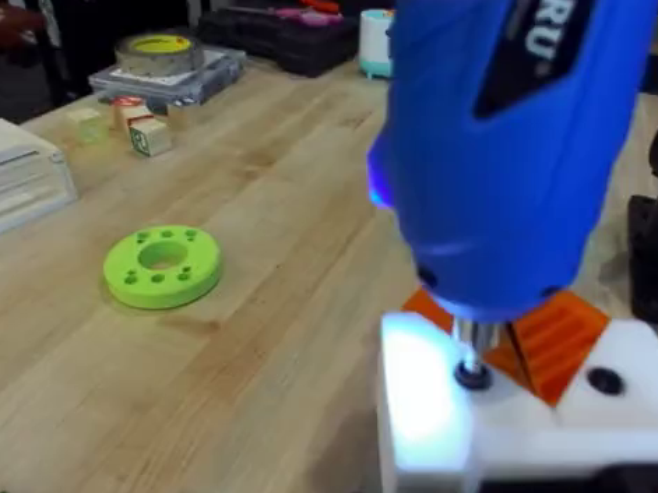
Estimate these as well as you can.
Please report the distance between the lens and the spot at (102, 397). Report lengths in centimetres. Approx. 33.2 cm
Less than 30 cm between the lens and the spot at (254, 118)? No
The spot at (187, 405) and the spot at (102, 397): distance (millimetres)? Approx. 54 mm
